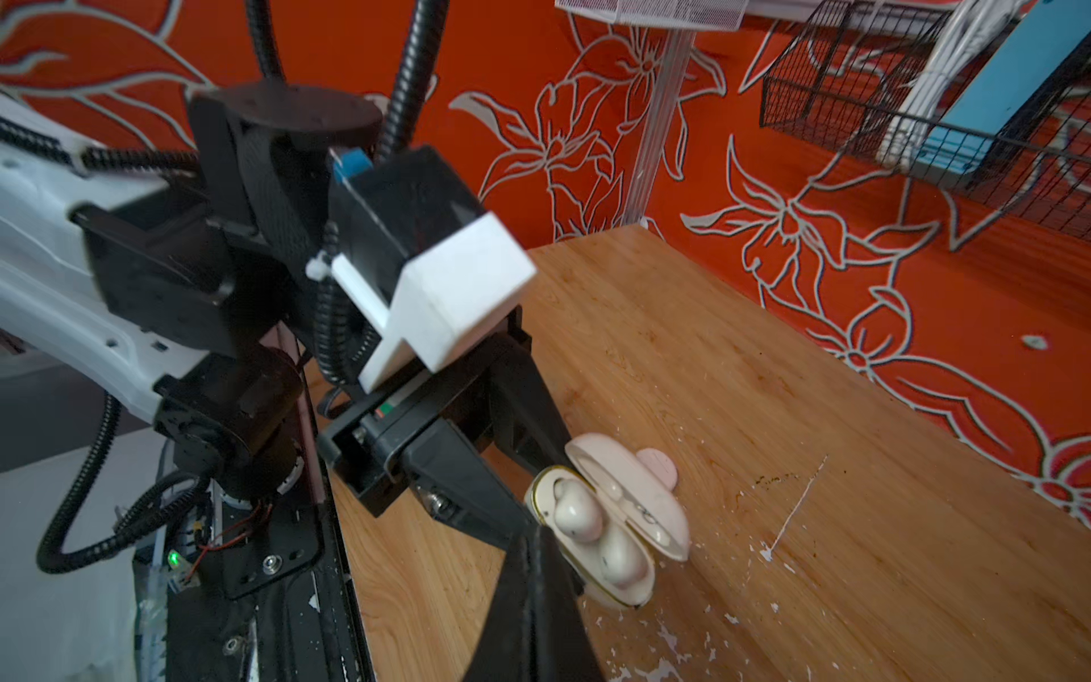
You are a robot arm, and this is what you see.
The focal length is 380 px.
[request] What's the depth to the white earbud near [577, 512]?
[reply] About 0.130 m.
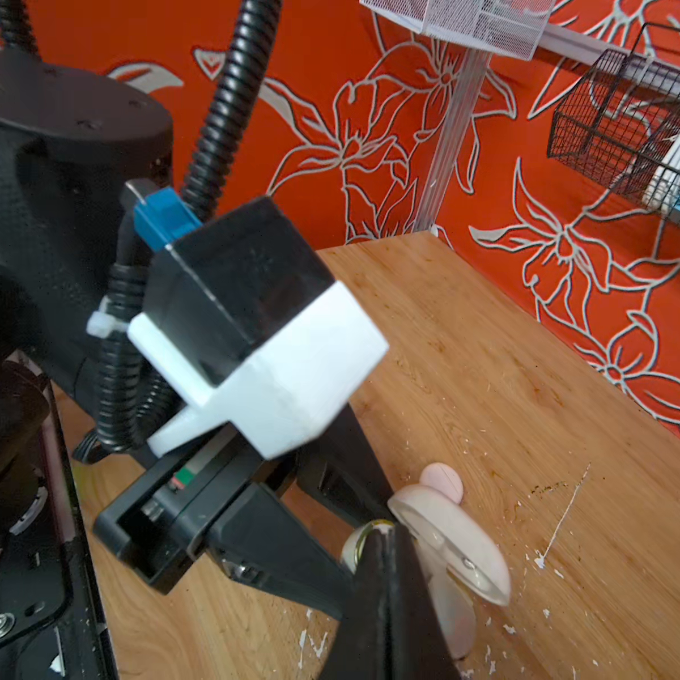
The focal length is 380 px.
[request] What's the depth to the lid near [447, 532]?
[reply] About 0.140 m.
